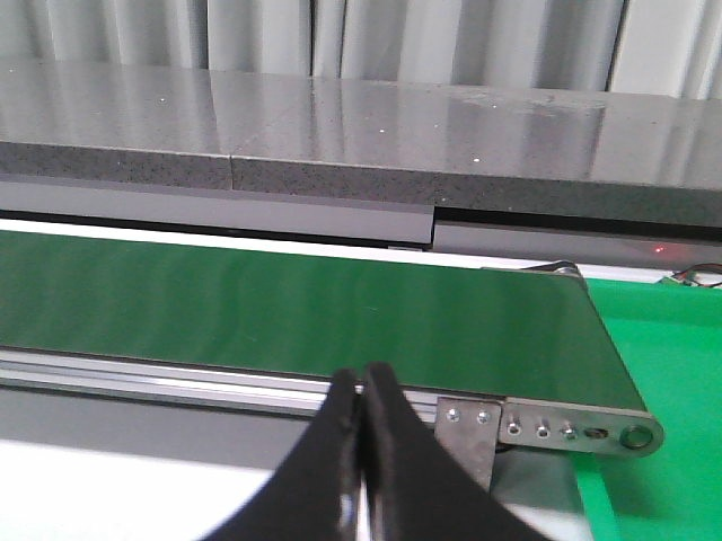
[INFO] the surface at (204, 170) → the surface at (27, 414) length: 12.1 inches
[INFO] the surface at (204, 170) z distance from camera: 23.7 inches
[INFO] the surface at (702, 280) vs the surface at (547, 50) farther: the surface at (547, 50)
[INFO] the surface at (402, 210) or the surface at (644, 53) in front: the surface at (402, 210)
[INFO] range to the surface at (27, 414): 14.6 inches
[INFO] Distance (the surface at (299, 19), the surface at (402, 210)): 29.3 inches
[INFO] the surface at (299, 19) depth (from camera): 46.3 inches
